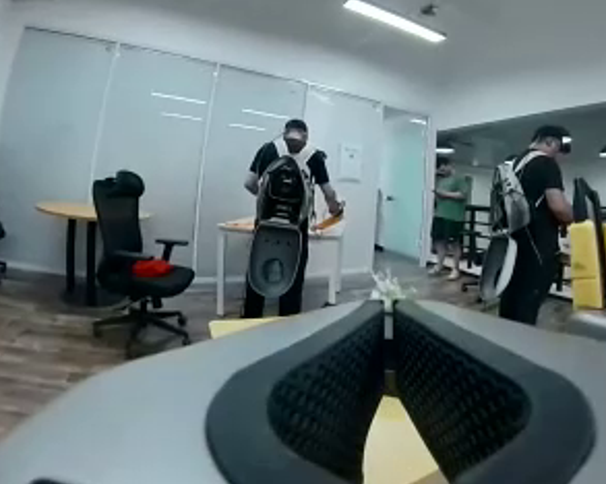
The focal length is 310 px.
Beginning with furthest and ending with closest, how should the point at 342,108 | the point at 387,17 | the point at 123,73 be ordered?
the point at 342,108, the point at 123,73, the point at 387,17

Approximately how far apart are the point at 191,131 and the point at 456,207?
3.168m

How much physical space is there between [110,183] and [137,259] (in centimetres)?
54.1

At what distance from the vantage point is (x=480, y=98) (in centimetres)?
330.1

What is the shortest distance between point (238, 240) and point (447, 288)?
2.336 m

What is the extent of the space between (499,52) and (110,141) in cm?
455.2

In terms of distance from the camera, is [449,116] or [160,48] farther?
[449,116]

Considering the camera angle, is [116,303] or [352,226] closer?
[116,303]

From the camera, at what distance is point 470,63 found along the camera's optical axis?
3.341 meters

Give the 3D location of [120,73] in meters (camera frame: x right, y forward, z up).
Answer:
(-1.899, 2.736, 1.523)

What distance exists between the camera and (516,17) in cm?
251.3

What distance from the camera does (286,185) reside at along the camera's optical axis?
73.98 inches

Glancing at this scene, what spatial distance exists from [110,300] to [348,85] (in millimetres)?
3350

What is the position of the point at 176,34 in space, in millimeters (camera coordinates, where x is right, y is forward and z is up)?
(-1444, 2815, 2050)

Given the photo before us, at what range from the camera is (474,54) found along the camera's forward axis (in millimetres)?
3253

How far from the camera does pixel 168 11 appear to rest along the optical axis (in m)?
2.721

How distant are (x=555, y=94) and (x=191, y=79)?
3927 mm

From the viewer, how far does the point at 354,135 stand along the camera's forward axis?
3704 mm

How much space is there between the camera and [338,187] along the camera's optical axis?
12.313ft

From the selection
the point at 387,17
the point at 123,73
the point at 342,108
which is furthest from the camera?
the point at 342,108

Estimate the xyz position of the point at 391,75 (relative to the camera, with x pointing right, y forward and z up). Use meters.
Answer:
(1.154, 3.717, 2.256)

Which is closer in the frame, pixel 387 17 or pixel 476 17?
pixel 387 17

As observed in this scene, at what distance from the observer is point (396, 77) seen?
3.743 meters
